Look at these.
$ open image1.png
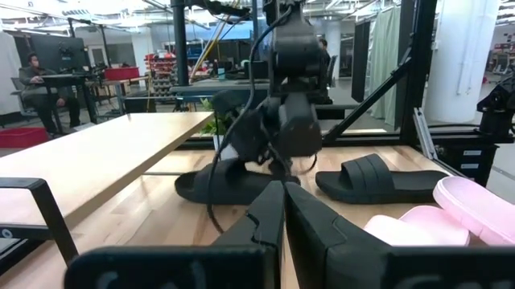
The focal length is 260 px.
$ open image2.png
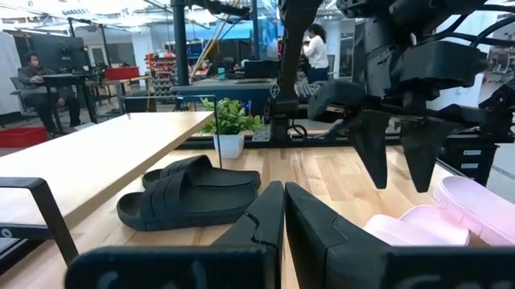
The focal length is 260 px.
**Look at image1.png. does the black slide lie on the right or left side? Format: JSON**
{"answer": "right"}

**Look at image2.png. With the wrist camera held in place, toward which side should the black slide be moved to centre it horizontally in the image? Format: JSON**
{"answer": "right"}

